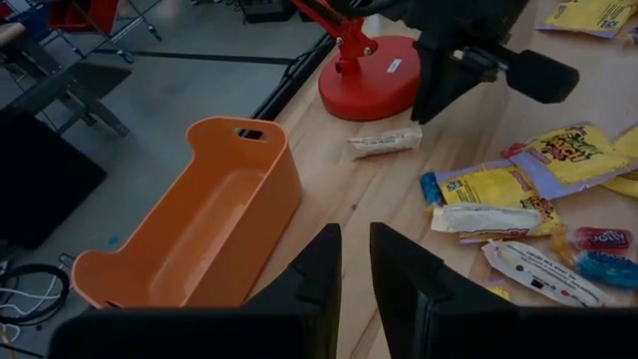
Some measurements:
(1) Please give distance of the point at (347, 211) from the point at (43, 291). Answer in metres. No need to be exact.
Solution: 1.94 m
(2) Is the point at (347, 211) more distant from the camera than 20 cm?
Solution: Yes
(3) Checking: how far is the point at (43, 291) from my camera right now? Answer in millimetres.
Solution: 1568 mm
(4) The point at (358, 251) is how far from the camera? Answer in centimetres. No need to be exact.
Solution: 29 cm
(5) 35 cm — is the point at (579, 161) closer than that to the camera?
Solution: Yes
